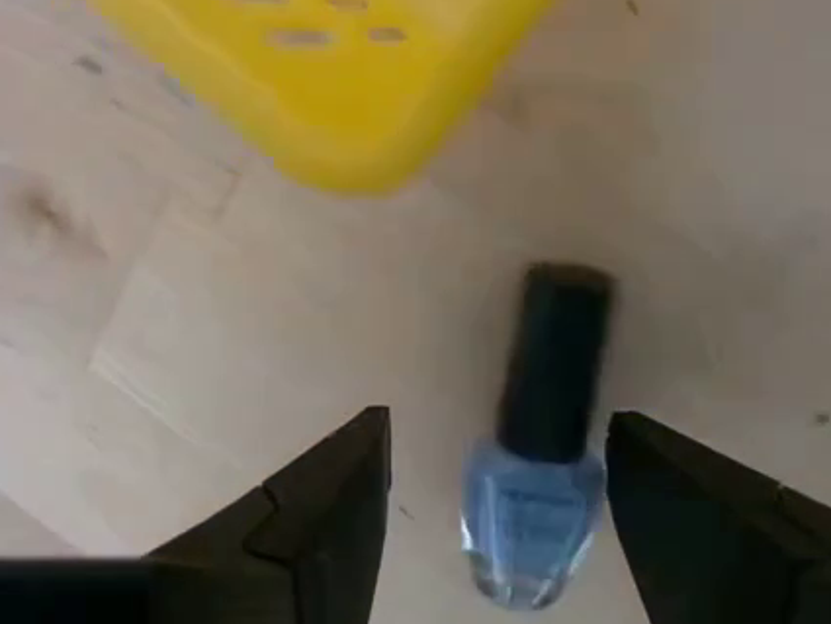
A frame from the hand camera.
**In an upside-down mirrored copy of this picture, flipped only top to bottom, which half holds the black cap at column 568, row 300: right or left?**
right

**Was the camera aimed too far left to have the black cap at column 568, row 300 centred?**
yes

